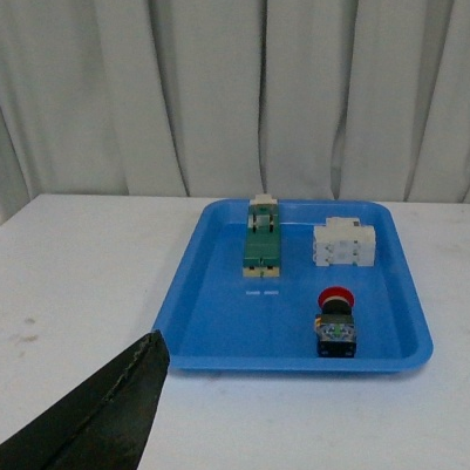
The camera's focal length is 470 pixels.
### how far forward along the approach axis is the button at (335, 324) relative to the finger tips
Close to 27.1 cm.

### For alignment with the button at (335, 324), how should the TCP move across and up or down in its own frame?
Go 1.9 cm right and 22.6 cm down.

